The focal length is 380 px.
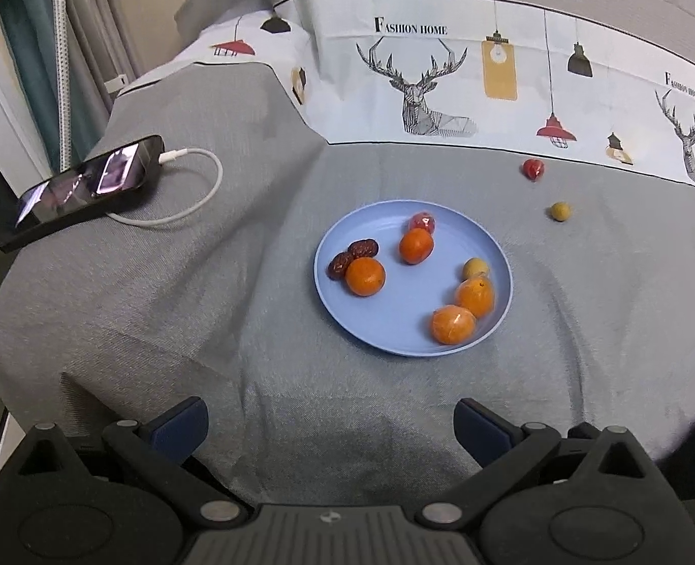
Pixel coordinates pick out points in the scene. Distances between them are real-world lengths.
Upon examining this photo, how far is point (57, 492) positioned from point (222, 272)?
0.801 ft

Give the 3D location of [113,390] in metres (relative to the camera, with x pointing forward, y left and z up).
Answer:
(0.175, 0.130, -0.058)

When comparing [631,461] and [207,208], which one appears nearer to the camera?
[631,461]

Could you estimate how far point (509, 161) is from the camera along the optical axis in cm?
52.4

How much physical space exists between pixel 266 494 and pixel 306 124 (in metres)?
0.470

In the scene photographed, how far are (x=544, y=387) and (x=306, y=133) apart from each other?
1.410 feet

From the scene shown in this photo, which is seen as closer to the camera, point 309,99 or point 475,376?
point 475,376

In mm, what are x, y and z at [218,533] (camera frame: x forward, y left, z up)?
(49, 21, -41)

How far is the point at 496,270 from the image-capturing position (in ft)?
1.236

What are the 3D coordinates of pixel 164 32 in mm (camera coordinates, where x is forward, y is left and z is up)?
(745, 466, 665)

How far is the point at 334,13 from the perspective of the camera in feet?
1.731

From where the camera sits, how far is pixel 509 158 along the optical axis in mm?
529

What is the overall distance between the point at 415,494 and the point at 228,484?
147 mm

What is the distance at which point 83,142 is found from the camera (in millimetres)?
639

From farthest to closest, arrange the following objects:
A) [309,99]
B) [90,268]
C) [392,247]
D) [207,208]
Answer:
[309,99], [392,247], [207,208], [90,268]

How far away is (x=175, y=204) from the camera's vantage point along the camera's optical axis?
0.252 metres

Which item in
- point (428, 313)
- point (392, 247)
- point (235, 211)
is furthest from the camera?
point (392, 247)

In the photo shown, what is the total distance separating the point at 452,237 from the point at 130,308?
335 millimetres

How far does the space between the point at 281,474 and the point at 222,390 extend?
91mm

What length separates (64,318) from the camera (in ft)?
0.585

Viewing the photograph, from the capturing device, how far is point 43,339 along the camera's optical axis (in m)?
0.167

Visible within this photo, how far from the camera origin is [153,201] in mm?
248
